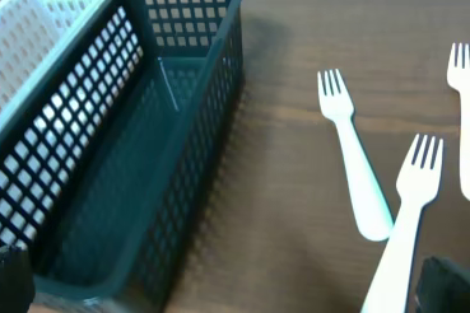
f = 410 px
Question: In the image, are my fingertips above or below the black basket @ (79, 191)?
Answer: below

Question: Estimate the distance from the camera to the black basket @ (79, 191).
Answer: 33.4cm

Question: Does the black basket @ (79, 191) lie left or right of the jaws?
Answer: left

